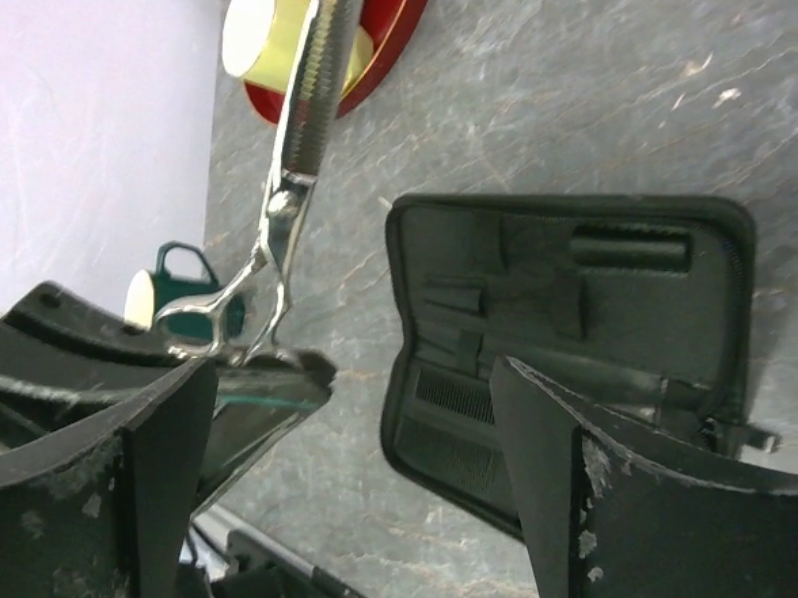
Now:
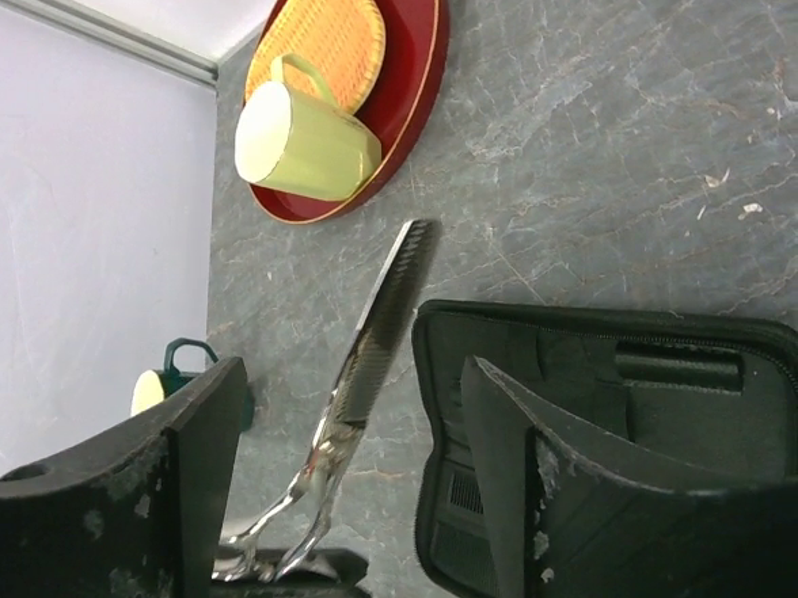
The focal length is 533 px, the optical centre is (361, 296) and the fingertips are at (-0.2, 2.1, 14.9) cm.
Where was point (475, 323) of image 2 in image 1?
[445, 215]
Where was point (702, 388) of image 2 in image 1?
[652, 272]
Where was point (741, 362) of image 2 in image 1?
[690, 242]
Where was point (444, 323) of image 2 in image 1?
[416, 219]
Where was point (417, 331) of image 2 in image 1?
[390, 228]
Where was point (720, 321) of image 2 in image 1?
[674, 201]
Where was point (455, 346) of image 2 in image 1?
[427, 243]
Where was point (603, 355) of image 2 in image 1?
[561, 242]
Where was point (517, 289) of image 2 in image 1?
[493, 188]
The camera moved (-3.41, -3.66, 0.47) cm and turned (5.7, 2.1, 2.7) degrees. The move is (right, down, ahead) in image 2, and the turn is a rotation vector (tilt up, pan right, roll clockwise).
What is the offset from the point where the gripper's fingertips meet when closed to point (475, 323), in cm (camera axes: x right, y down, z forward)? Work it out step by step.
In image 1: (445, 215)
Lens distortion: small
Corrected for the turn = (445, 215) rotated by (-5.7, -2.1, -2.7) degrees = (422, 266)
Disparity in y = 266 - 323 = -57 px
Pixels from centre = 266 - 296 = -30 px
Depth = (focal length * move down - pixels from centre * move ahead) / disparity = (533 * (-3.66) - (-30) * 0.47) / (-57) = (-1950.78 - (-14.1)) / (-57) = -1936.68 / (-57) = 34.0 cm
Right of the camera = (x - centre x) * depth / focal length = (475 - 361) * 34.0 / 533 = 7.3 cm
Down from the camera = (y - centre y) * depth / focal length = (323 - 296) * 34.0 / 533 = 1.7 cm
Offset = (right, down, depth) - fingertips = (7.3, 1.7, 34.0) - (-0.2, 2.1, 14.9) = (7.5, -0.4, 19.1) cm
Between the fingers? no
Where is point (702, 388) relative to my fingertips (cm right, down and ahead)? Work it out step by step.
In image 1: (652, 272)
Lens distortion: small
Corrected for the turn = (652, 272) rotated by (-5.7, -2.1, -2.7) degrees = (627, 312)
Disparity in y = 312 - 388 = -76 px
Pixels from centre = 312 - 296 = 16 px
Depth = (focal length * move down - pixels from centre * move ahead) / disparity = (533 * (-3.66) - 16 * 0.47) / (-76) = (-1950.78 - 7.52) / (-76) = -1958.3 / (-76) = 25.8 cm
Right of the camera: about 16.7 cm
Down from the camera: about 4.5 cm
Offset = (right, down, depth) - fingertips = (16.7, 4.5, 25.8) - (-0.2, 2.1, 14.9) = (16.9, 2.4, 10.9) cm
Between the fingers? no
